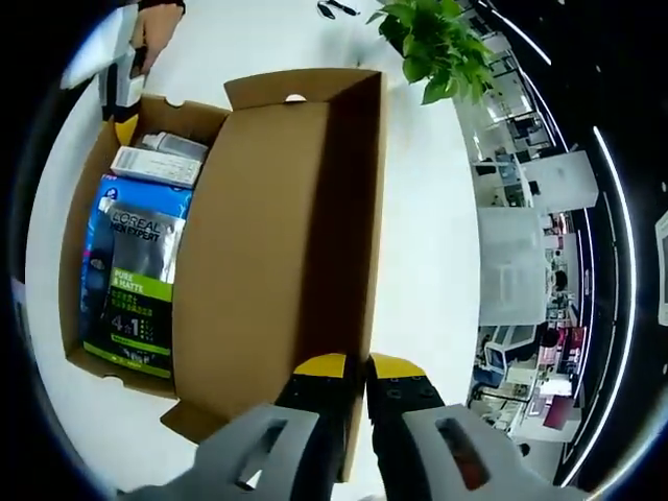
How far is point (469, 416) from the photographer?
0.157 ft

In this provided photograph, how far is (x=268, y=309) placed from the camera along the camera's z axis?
14.0 centimetres

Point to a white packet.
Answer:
[157,165]

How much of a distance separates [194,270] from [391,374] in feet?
0.522

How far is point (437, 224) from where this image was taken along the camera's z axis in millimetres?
523

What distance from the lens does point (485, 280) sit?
72.2cm

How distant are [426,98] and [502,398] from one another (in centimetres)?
374.1

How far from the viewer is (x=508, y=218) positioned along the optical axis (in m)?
0.684

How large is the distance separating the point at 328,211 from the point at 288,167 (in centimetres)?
5.2

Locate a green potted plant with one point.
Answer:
(433, 42)

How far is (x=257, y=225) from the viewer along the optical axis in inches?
5.94

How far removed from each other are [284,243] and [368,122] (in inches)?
5.10

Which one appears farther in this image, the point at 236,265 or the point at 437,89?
the point at 437,89

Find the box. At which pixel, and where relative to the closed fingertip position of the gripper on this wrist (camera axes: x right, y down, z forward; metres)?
(251, 240), offset (-0.083, -0.065, 0.021)

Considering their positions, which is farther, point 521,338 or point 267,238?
point 521,338

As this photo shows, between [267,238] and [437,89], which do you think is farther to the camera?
[437,89]

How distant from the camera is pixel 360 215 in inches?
6.00

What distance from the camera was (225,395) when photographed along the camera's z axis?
0.127 m

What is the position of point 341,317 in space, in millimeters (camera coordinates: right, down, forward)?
(-5, 41, 139)

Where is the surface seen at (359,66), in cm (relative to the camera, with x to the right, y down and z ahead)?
(2.7, -49.9, 42.4)
